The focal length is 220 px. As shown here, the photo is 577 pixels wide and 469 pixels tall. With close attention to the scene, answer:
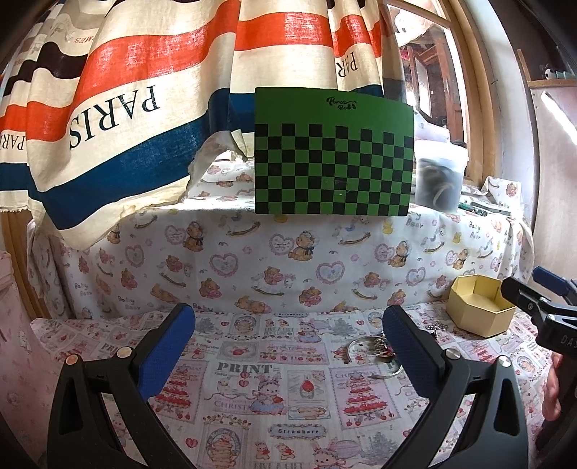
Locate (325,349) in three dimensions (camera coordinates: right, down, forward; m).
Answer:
(0.043, 0.122, 0.224)

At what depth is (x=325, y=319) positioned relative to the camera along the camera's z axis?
27.7 cm

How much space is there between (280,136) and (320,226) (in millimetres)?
111

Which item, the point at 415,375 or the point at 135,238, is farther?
the point at 135,238

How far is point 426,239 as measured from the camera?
10.47 inches

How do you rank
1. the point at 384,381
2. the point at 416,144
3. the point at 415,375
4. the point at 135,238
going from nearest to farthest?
the point at 415,375
the point at 384,381
the point at 135,238
the point at 416,144

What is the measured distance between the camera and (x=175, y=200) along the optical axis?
10.04 inches

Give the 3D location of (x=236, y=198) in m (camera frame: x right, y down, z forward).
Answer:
(-0.071, -0.059, 0.300)

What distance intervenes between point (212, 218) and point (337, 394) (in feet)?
0.76

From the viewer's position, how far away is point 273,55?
24.6 cm

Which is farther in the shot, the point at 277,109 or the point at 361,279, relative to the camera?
the point at 361,279

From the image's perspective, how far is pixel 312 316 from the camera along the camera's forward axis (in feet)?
0.93

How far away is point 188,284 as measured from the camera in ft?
0.90

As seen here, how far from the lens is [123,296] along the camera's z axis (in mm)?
270

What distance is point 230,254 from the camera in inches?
10.33

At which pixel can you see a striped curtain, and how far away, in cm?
(119, 108), 15.7 cm

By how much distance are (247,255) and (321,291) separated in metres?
0.11

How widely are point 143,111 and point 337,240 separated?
0.28 meters
